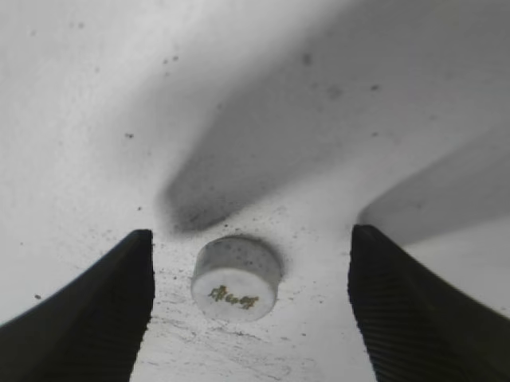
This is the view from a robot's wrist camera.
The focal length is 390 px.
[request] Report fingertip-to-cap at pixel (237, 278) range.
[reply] 0.9cm
